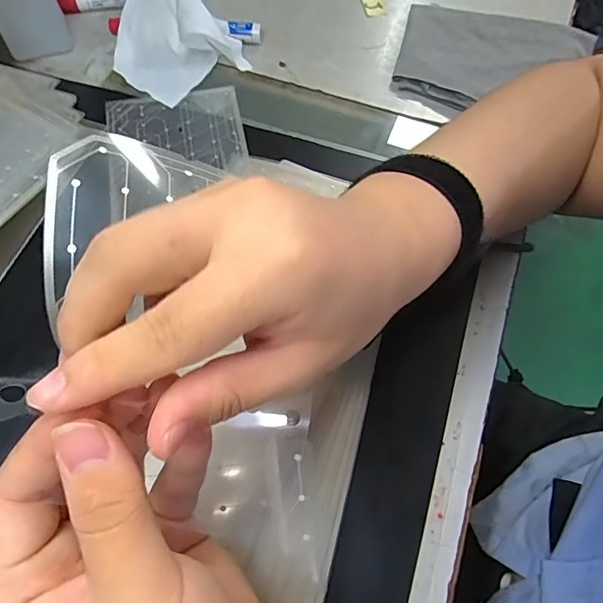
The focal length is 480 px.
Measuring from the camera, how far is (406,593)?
259 mm

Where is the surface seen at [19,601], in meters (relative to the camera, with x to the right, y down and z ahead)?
(-0.084, 0.090, 0.139)

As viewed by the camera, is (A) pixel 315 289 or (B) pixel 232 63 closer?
(A) pixel 315 289

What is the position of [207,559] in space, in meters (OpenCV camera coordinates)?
(-0.036, 0.099, 0.179)

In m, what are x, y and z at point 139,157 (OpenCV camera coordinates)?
(-0.074, -0.065, 0.220)

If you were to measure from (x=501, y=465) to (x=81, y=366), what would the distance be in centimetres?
46.1

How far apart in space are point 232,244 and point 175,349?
0.035m

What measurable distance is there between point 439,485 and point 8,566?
227 millimetres

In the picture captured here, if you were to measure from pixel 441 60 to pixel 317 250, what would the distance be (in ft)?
1.281

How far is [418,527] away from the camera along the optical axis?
0.274m

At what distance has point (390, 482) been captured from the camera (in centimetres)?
28.4

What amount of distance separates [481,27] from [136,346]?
491 mm

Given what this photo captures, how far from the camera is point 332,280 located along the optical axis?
0.145m

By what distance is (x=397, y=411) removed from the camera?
0.298 metres

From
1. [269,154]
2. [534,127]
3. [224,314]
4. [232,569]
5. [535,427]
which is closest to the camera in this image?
[224,314]

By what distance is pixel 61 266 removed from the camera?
199mm

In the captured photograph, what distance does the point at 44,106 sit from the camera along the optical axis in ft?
1.209

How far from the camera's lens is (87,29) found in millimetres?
470

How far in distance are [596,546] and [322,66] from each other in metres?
0.446

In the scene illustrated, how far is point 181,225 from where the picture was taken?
0.140 metres

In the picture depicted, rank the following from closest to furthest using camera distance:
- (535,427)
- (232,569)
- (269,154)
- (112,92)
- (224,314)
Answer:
(224,314) < (232,569) < (269,154) < (112,92) < (535,427)

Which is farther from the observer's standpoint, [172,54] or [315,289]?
[172,54]

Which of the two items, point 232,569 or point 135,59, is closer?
point 232,569
